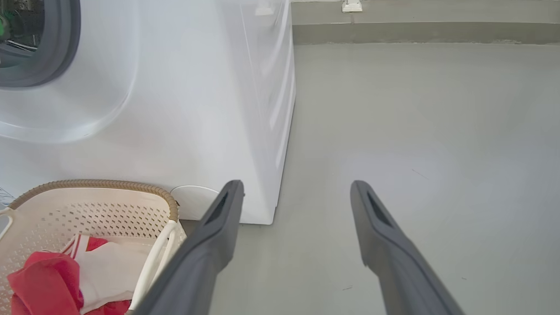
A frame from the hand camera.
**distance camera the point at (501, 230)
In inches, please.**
16.6 inches

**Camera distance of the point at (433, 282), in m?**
0.062 meters

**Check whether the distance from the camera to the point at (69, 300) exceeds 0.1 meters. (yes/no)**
yes

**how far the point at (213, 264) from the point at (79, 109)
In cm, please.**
34.9 centimeters

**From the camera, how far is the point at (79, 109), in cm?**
32.6 centimeters

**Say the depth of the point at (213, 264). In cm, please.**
7.5 centimeters

